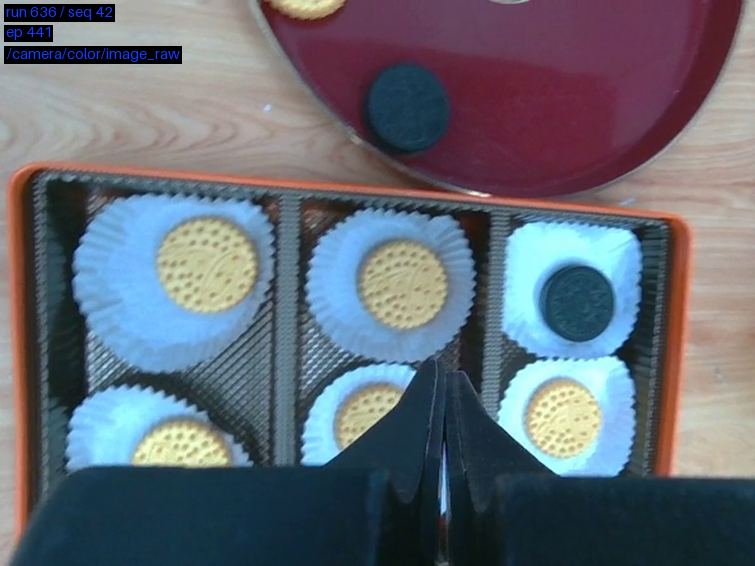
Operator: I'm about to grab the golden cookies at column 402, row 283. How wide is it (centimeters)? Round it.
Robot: Roughly 5 cm.
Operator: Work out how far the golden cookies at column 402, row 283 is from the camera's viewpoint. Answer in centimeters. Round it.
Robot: Roughly 29 cm.
